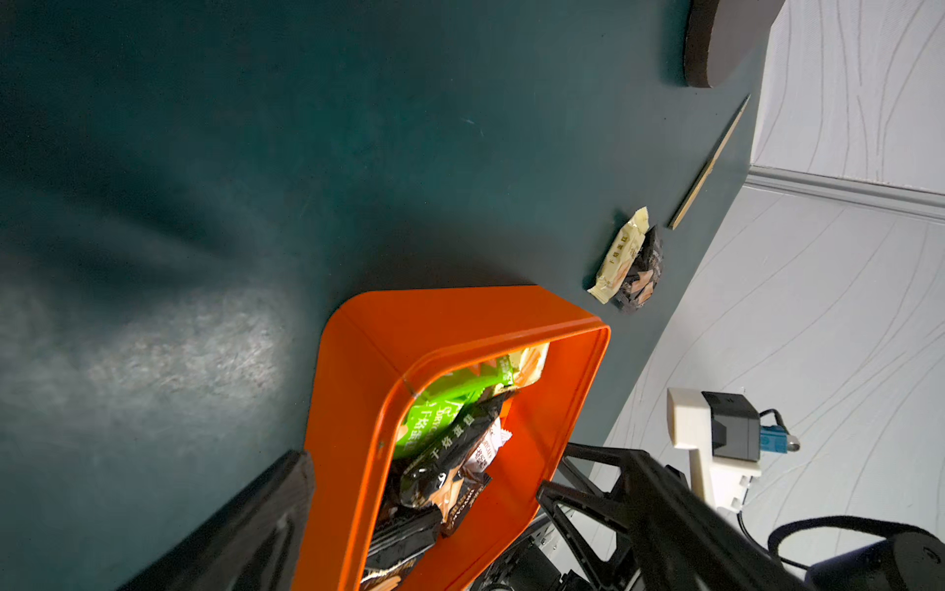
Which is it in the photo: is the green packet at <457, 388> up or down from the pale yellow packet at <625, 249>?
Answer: down
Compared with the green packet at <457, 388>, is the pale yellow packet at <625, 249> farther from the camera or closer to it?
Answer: farther
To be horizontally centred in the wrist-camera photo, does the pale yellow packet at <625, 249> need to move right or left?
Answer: left
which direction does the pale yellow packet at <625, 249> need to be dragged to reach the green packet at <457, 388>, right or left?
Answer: left
